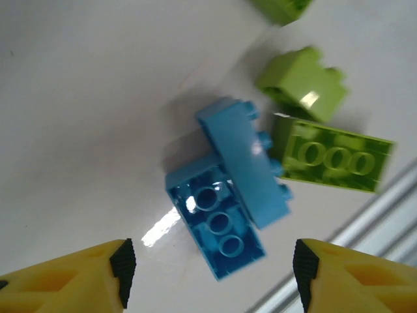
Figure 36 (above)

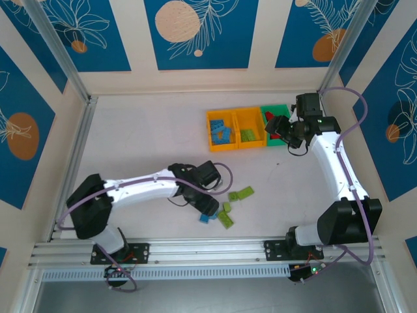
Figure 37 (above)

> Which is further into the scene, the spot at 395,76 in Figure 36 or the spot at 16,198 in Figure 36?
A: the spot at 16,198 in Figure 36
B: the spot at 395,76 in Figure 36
B
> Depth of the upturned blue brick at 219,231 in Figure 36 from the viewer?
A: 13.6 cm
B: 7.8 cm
A
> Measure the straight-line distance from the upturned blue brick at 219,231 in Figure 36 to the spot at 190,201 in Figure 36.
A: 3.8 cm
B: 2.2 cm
B
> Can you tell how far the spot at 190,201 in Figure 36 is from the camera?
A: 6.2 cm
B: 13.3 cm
B
